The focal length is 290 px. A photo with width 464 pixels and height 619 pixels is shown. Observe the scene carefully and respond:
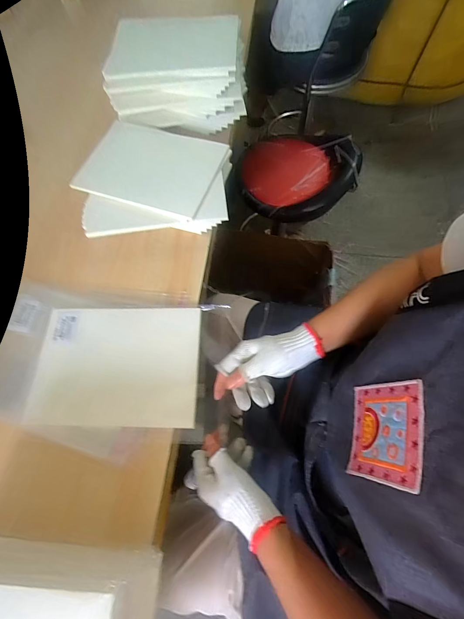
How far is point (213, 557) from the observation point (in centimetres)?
43.8

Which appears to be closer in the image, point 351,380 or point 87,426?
point 351,380

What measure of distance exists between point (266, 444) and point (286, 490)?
2.89 inches

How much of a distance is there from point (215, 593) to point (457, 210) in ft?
6.196

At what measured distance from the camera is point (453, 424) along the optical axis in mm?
198

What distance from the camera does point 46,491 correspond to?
39.8 cm

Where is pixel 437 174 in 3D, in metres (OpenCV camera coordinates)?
(1.112, -0.730, 1.586)

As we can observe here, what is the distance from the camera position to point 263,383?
0.423 m

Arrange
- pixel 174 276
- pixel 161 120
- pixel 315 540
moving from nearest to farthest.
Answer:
pixel 315 540 → pixel 174 276 → pixel 161 120

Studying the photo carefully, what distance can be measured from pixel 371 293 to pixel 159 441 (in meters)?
0.357

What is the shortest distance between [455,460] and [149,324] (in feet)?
1.371

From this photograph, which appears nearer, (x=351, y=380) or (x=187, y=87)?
(x=351, y=380)

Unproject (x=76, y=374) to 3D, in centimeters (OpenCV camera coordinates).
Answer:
(-24.1, 10.0, 45.5)

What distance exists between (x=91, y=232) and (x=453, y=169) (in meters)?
1.912

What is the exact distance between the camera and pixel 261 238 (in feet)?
3.131

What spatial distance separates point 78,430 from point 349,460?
14.58 inches

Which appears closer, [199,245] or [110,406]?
[110,406]

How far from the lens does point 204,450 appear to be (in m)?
0.414

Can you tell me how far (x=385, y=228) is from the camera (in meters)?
1.503

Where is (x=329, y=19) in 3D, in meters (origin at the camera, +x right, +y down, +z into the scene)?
(0.279, -0.829, 0.840)

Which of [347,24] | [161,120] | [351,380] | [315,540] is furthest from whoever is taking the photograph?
[347,24]

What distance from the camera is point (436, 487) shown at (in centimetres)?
19.2

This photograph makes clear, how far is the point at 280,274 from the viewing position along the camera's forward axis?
1.078m
